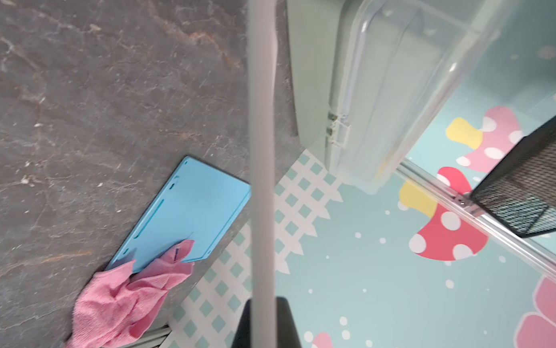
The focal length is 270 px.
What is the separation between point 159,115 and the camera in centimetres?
27.4

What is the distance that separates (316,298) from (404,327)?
0.21m

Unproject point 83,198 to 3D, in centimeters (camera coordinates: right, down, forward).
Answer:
(-19.1, 2.2, 25.5)

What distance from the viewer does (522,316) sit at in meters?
0.66

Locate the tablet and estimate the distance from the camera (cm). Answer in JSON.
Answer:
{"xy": [194, 207], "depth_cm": 43.2}

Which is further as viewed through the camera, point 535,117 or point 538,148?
point 535,117

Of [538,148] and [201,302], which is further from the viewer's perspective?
[201,302]

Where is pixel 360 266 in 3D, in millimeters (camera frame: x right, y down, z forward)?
(213, 224, 723)

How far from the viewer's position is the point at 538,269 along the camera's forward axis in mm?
684

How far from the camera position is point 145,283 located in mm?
405

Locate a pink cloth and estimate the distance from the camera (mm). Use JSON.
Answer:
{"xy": [127, 305], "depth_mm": 381}

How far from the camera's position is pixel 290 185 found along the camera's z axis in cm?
81.2

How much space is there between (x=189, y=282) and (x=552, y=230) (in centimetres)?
62.7

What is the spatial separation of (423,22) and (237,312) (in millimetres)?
685

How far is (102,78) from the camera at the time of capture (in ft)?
0.68

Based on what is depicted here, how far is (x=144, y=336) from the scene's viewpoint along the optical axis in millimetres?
570

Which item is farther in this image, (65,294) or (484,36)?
(65,294)

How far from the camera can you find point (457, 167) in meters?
0.69

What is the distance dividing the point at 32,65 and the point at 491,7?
0.38 m
